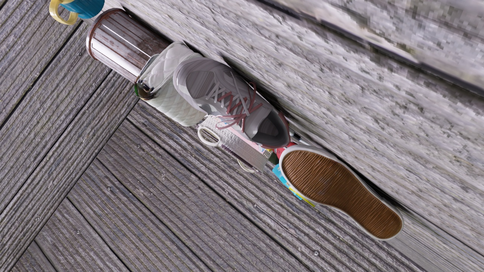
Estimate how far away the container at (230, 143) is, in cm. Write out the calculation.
Endpoints: (198, 124), (265, 167)
True span ≈ 23.4 cm
Span in the image = √((265 - 198)² + (167 - 124)²) = 80 px
Focal length ≈ 350 px
Depth = focal length × true span / span in the image = 350 × 23.4 / 80 = 102.4 cm
